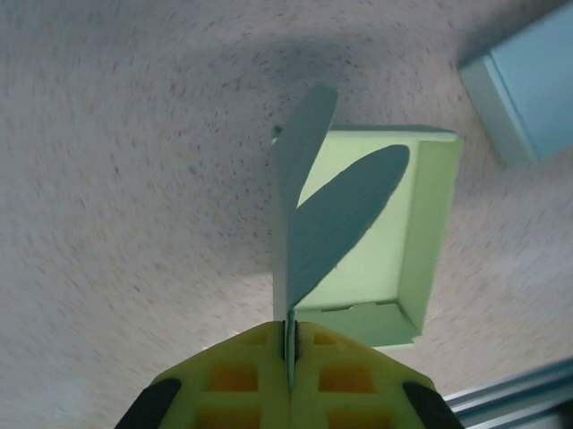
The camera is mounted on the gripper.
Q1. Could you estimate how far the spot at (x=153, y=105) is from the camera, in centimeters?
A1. 29.4 centimeters

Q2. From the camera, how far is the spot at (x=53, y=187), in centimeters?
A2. 29.1 centimeters

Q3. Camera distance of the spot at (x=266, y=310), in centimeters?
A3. 32.3 centimeters

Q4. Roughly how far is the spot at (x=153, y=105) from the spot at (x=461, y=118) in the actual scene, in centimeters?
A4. 28.0 centimeters

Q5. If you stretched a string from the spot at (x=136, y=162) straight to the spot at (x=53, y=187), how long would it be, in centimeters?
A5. 7.2 centimeters

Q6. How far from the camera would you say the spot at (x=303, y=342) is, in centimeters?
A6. 7.7 centimeters

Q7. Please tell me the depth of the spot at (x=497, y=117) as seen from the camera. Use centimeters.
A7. 30.3 centimeters

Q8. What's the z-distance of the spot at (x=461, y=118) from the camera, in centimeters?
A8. 32.7 centimeters

